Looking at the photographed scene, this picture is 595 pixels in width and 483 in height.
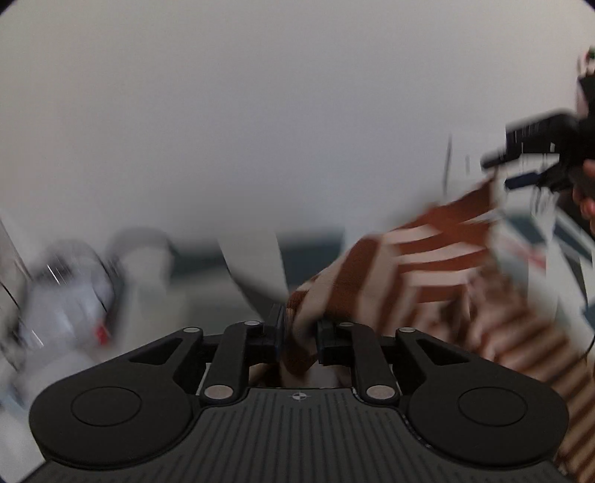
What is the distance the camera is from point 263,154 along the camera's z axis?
0.359 m

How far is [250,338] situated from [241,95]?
309 millimetres

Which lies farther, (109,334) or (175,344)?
(109,334)

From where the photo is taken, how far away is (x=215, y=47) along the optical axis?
0.859 feet

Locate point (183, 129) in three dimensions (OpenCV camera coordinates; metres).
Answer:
(-0.150, -0.152, 0.321)

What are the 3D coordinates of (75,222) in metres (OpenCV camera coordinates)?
(-0.386, -0.039, 0.366)

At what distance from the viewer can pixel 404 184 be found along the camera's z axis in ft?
1.355

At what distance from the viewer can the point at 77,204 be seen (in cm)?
34.9

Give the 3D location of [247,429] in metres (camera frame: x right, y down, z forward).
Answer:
(-0.011, 0.039, 0.048)

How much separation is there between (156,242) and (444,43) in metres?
0.542

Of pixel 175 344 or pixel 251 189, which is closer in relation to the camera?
pixel 175 344

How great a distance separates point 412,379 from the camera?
69 millimetres

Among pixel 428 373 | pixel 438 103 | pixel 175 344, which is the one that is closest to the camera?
pixel 428 373

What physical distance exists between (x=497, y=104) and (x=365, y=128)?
253 millimetres

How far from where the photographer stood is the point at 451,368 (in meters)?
0.063

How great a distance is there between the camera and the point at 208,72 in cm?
28.1

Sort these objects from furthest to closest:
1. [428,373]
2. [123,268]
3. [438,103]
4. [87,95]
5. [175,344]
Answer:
[123,268], [438,103], [87,95], [175,344], [428,373]

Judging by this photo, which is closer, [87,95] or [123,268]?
[87,95]

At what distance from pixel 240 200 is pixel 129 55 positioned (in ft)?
0.887

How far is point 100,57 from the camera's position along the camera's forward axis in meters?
0.230

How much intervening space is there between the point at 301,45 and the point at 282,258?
0.295 m

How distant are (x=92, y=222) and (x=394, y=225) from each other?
0.518 metres

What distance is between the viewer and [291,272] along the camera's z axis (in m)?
0.380
